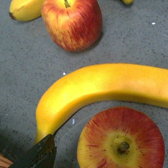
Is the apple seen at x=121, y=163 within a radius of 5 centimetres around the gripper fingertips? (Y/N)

Y

